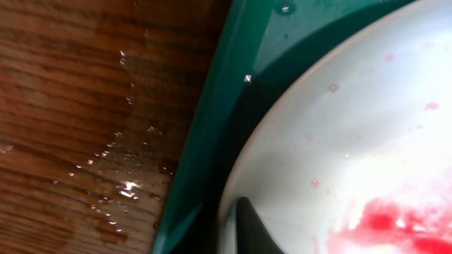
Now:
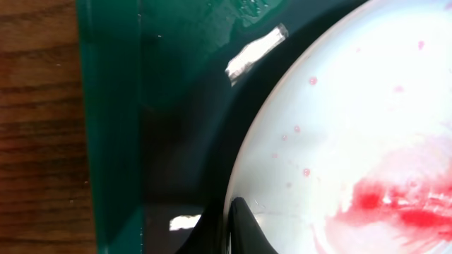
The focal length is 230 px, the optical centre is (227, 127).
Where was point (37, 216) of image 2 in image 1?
[105, 152]
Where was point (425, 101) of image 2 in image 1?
out of view
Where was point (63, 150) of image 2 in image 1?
[154, 95]
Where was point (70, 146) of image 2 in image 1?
[162, 93]
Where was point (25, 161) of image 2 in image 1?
[115, 95]
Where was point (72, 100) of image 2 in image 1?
[181, 48]
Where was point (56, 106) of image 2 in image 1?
[164, 50]
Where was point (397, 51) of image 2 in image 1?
out of view
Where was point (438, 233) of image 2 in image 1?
out of view
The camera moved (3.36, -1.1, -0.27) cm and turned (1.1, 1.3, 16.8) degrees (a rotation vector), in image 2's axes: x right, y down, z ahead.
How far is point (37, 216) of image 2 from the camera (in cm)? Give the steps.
Same point in image 1: (105, 152)
Lens distortion: small
Corrected for the turn = (105, 152) rotated by (-1.1, -1.3, -16.8) degrees = (111, 192)
Shift in x = 111 - 37 = 74 px
Pixels from centre = 111 - 227 = -116 px
Depth = (focal length * move right - pixels from centre * move ahead) / shift = (230 * 3.36 - (-116) * (-0.27)) / 74 = (772.8 - 31.32) / 74 = 741.48 / 74 = 10.0 cm
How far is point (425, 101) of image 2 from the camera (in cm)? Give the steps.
Same point in image 1: out of view, so can't triangulate
Estimated depth ≈ 9.7 cm
